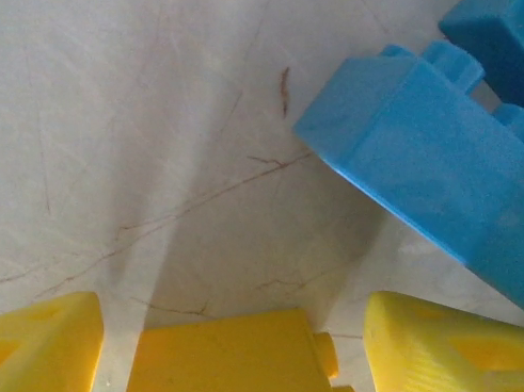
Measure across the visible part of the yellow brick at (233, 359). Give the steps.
Actual size: about 3.9 cm
Edges: (135, 359), (323, 359)
Apparent size = 323 - 135 = 188 px
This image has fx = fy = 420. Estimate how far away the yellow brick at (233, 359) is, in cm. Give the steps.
Depth = focal length * actual size / apparent size = 420 * 3.9 / 188 = 8.7 cm
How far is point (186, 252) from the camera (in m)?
0.093
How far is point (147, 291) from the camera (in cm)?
9.5
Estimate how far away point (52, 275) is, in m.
0.093
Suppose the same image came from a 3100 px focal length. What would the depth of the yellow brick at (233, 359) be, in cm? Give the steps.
Depth = focal length * actual size / apparent size = 3100 * 3.9 / 188 = 64.3 cm
